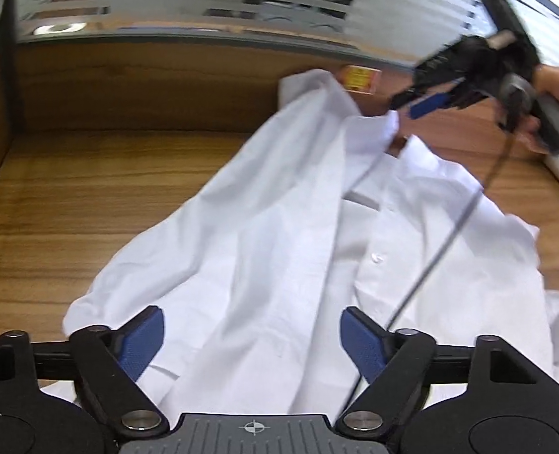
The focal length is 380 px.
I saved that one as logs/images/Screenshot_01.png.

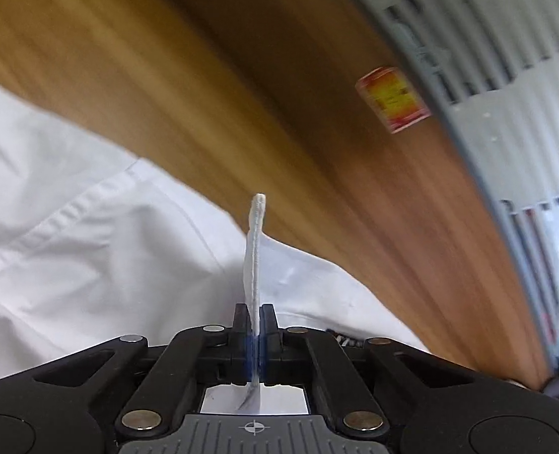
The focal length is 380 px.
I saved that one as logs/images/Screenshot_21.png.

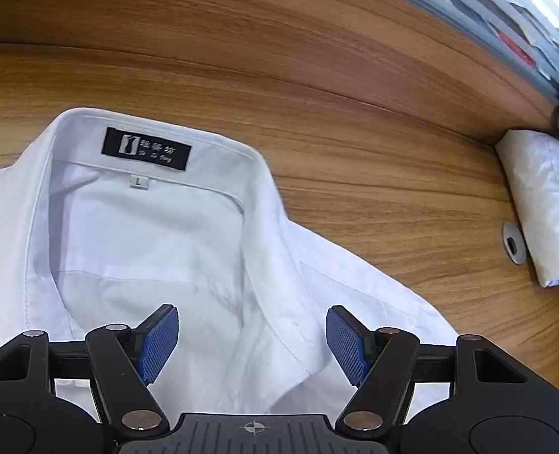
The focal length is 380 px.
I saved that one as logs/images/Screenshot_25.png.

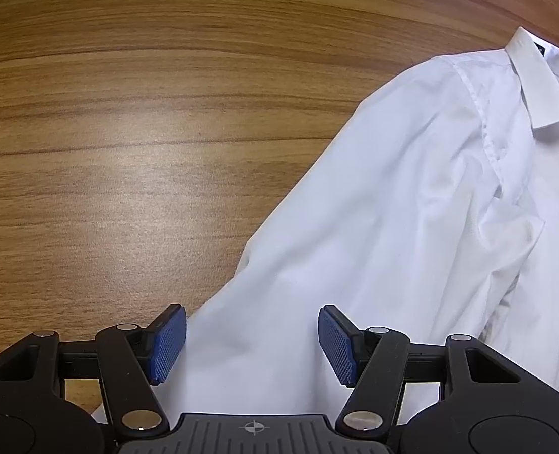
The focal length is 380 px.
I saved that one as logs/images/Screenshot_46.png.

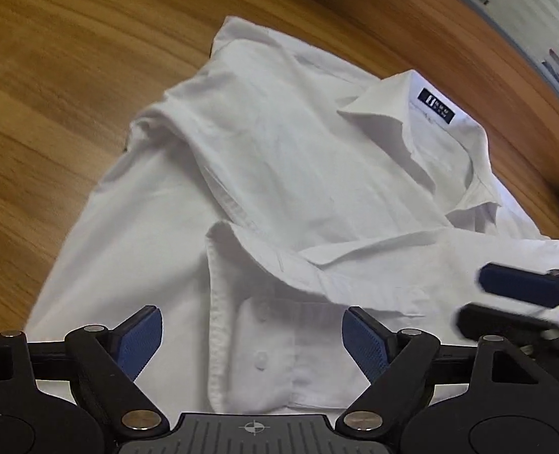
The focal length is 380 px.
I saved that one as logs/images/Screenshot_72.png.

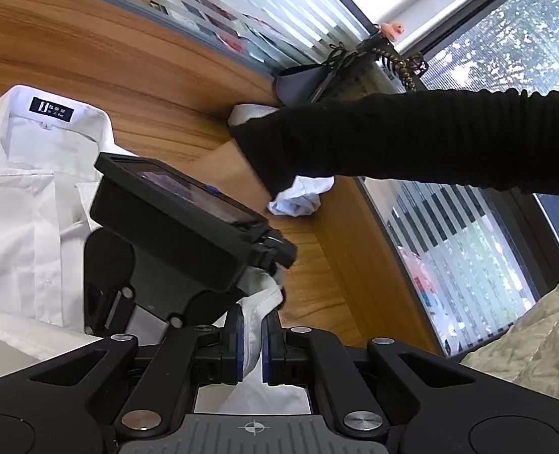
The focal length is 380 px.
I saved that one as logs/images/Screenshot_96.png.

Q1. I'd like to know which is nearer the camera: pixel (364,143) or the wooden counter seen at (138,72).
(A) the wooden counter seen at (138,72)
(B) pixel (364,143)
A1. (B) pixel (364,143)

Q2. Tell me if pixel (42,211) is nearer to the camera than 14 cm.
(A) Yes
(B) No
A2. (B) No

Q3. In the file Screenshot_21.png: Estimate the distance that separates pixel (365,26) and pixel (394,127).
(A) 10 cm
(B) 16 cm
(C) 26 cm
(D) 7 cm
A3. (A) 10 cm

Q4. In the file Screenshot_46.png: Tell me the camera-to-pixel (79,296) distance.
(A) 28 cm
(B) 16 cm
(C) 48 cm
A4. (B) 16 cm

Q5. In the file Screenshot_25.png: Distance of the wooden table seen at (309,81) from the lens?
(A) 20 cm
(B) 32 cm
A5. (B) 32 cm

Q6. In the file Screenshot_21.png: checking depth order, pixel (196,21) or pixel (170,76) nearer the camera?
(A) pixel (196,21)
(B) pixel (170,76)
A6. (B) pixel (170,76)

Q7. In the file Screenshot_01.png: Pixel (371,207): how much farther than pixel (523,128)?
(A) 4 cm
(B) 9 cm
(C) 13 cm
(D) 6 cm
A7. (C) 13 cm

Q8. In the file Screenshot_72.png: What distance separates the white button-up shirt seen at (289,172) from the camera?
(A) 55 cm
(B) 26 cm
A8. (B) 26 cm

